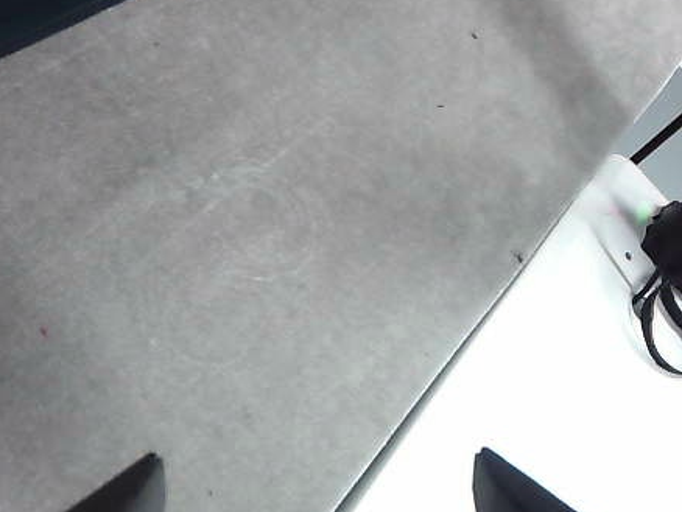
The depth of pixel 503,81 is 49.6 cm.
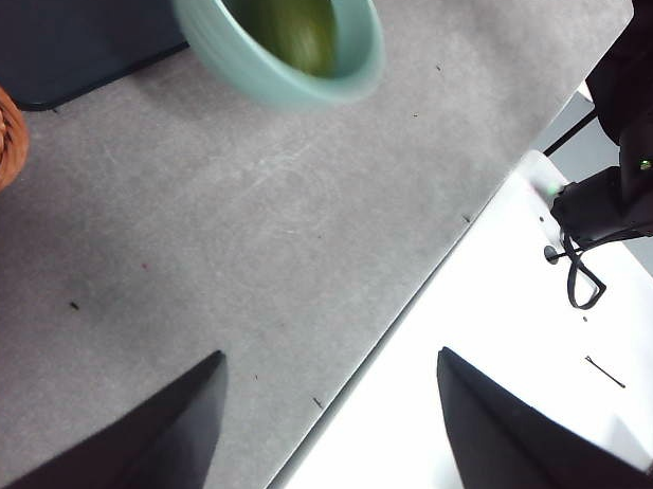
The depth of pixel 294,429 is 30.6 cm.
